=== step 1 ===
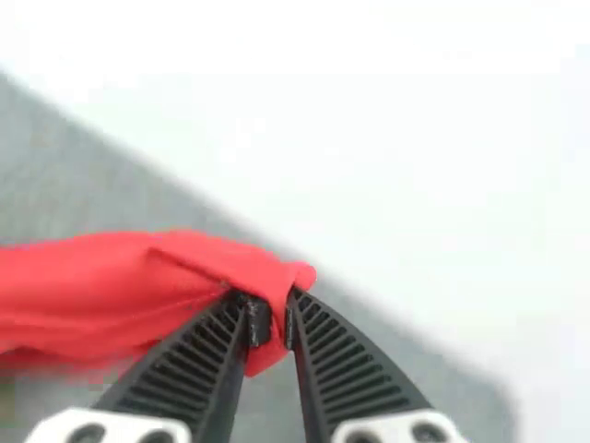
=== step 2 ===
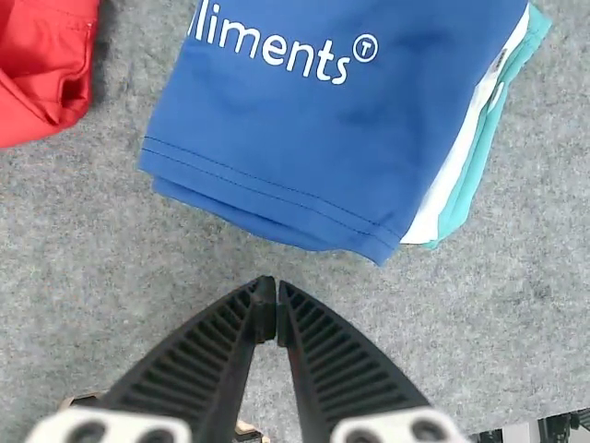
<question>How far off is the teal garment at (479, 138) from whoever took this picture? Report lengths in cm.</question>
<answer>Approximately 23 cm</answer>
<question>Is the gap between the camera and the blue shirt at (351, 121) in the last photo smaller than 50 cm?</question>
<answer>Yes</answer>
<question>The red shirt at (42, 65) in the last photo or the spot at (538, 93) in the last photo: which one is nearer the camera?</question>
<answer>The red shirt at (42, 65) in the last photo</answer>
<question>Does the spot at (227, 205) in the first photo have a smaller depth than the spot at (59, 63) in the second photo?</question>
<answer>No</answer>
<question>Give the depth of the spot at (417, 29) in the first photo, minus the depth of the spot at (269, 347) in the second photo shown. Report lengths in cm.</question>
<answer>8 cm</answer>
